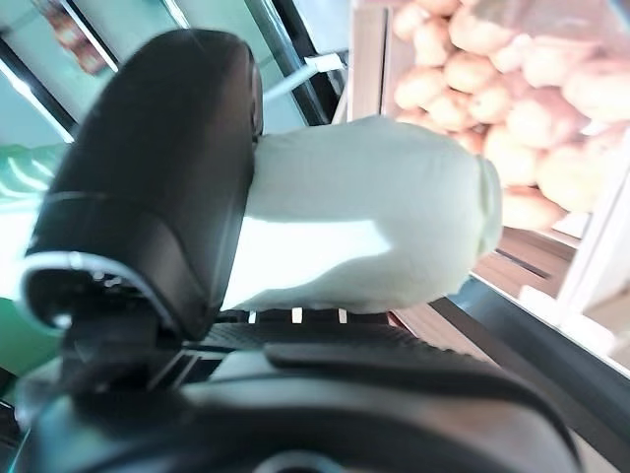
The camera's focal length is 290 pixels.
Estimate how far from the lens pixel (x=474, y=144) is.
Approx. 17.6 inches.

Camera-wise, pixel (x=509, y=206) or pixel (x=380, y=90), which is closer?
Pixel (x=509, y=206).

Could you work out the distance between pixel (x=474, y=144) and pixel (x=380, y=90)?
Approx. 8.4 inches.

